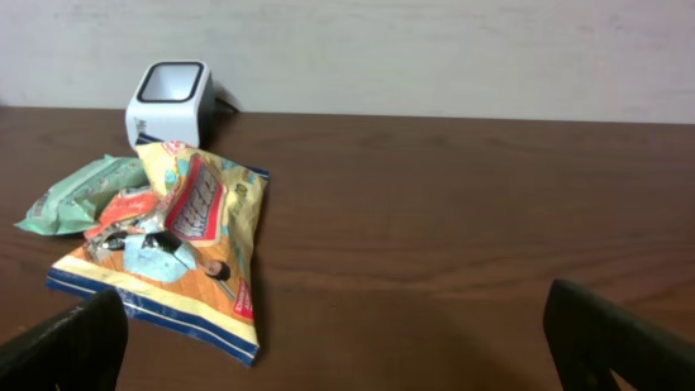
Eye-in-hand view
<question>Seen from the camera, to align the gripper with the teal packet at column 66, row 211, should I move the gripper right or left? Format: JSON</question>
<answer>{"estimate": "left"}</answer>
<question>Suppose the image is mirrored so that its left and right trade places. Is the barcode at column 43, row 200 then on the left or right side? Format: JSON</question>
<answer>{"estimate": "right"}</answer>
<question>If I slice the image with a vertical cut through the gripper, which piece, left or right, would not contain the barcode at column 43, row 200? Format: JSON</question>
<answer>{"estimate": "right"}</answer>
